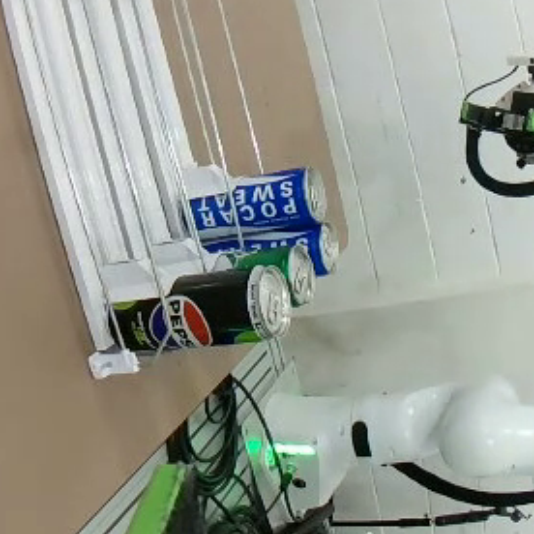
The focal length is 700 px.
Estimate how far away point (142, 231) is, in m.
0.58
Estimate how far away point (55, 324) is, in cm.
49.6
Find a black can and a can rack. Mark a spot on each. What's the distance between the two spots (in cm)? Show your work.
Black can: at (221, 306), depth: about 49.1 cm
Can rack: at (80, 0), depth: about 55.3 cm
Difference across the image: about 28.3 cm
Depth difference = 55.3 - 49.1 = 6.2 cm
Straight-line distance = sqrt(difference across the image^2 + depth difference^2) = sqrt(28.3^2 + 6.2^2) = 29.0 cm
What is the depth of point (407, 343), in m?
2.20
